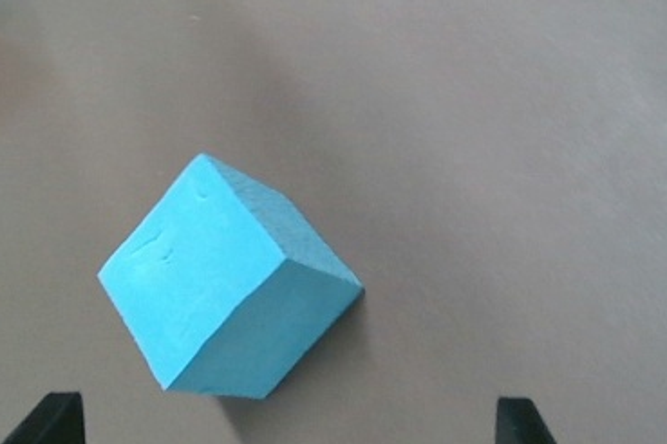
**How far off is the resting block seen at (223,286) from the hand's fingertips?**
About 7.7 cm.

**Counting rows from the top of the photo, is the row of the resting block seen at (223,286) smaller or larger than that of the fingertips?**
Smaller.

